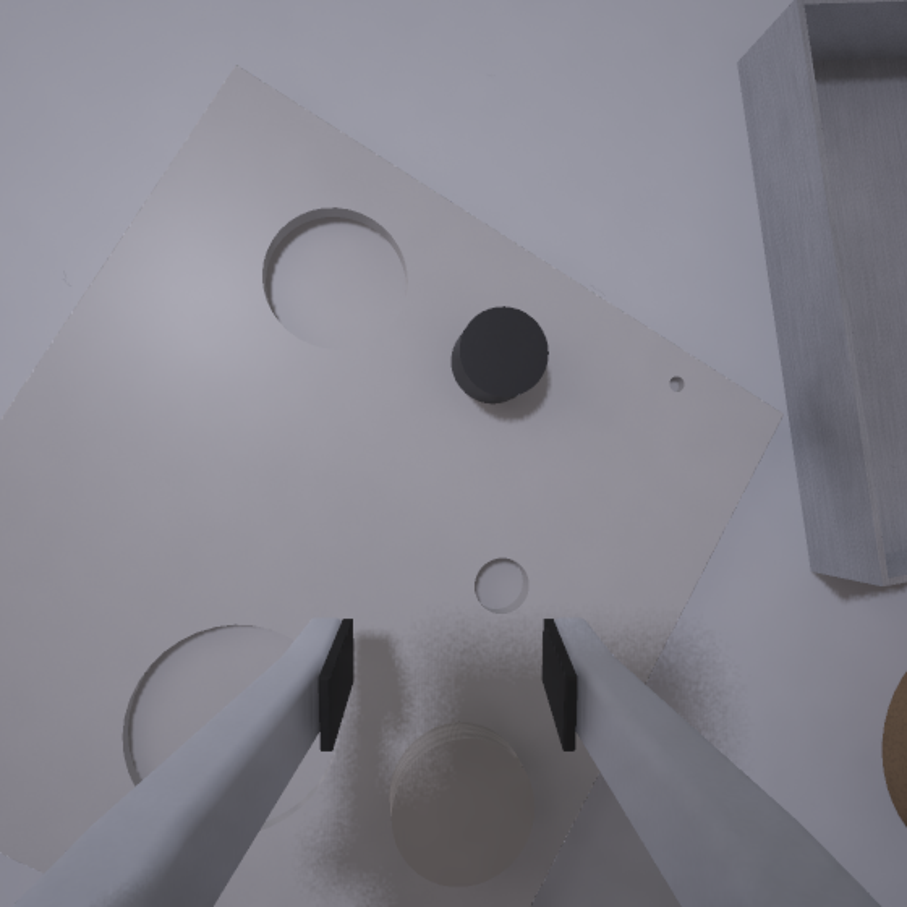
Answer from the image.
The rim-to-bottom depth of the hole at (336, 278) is 6 millimetres.
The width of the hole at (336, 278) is 39 millimetres.
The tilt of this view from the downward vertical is 9°.
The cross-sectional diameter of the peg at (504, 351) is 24 millimetres.
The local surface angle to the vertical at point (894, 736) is 5°.
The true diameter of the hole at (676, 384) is 5 millimetres.
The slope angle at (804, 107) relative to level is 88°.
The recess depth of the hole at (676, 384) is 4 millimetres.
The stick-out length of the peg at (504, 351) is 16 millimetres.
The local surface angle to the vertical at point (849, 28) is 0°.
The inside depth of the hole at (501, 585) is 7 millimetres.
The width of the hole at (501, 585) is 16 millimetres.
